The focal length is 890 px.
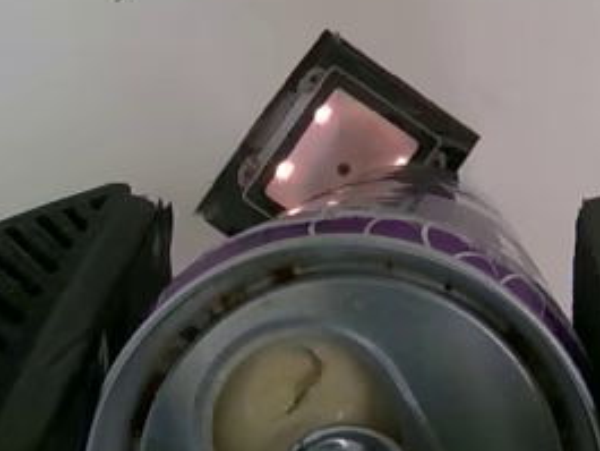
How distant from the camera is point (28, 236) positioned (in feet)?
0.378

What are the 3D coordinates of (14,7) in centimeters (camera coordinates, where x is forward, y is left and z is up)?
(28.0, 8.7, 6.7)

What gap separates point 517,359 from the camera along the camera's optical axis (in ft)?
0.312

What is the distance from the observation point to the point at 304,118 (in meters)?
0.275

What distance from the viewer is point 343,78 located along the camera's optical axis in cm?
27.3

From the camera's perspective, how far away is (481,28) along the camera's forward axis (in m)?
0.268

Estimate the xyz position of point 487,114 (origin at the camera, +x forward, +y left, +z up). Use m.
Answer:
(0.270, -0.059, 0.035)

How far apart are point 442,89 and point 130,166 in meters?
0.099

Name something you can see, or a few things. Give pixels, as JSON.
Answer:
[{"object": "pink lit window", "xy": [345, 143]}]

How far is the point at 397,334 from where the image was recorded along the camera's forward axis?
0.318ft

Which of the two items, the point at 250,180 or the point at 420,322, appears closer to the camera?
the point at 420,322

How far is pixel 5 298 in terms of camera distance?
0.104 meters

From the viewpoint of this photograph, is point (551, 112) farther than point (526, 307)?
Yes

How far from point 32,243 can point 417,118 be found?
176mm

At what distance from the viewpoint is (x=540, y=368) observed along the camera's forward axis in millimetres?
96

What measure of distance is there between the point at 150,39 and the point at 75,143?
0.039 metres

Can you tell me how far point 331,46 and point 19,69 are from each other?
9.6 centimetres
